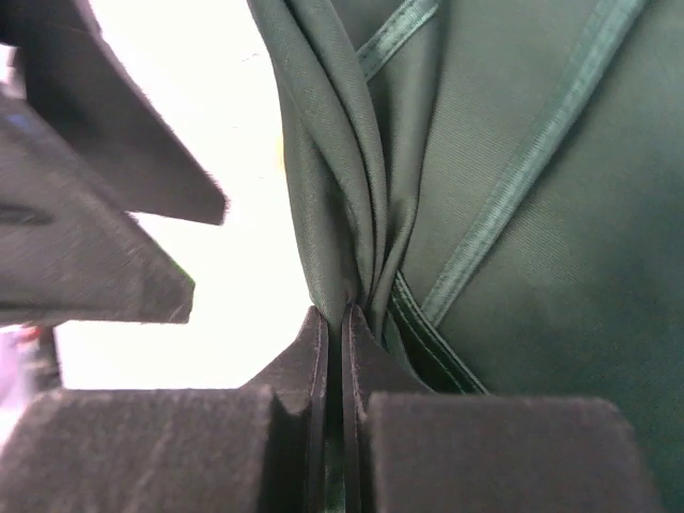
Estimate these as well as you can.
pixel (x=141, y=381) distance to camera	0.28 m
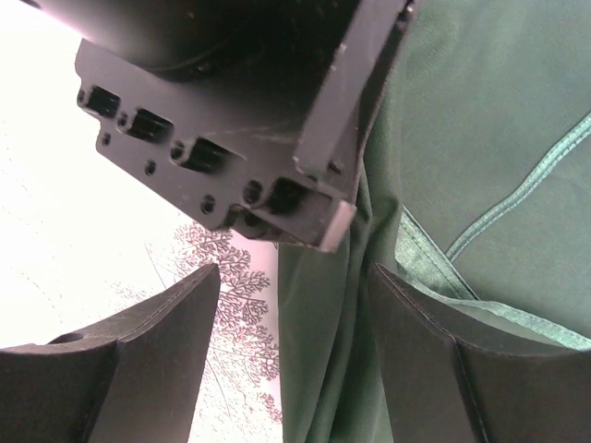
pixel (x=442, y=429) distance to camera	0.08 m
